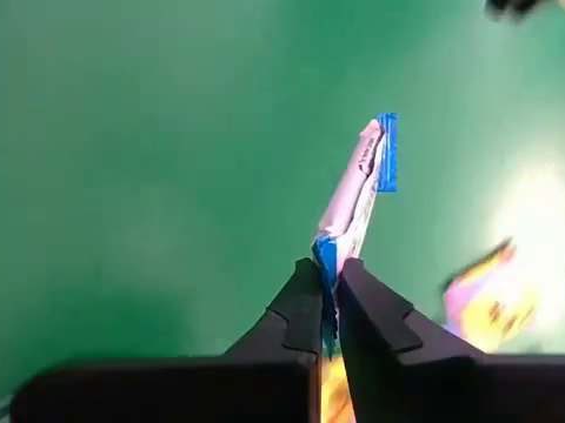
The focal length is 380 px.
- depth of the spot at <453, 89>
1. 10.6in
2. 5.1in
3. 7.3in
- 1. 10.6in
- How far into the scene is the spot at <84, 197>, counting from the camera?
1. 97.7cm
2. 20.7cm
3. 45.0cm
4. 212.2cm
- 2. 20.7cm
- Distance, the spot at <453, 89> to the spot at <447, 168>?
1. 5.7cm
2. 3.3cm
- 1. 5.7cm
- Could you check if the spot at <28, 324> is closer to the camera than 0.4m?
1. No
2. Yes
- 2. Yes
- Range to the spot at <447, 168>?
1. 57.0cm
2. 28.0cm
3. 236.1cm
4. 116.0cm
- 2. 28.0cm
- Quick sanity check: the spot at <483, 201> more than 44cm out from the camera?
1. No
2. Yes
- 1. No
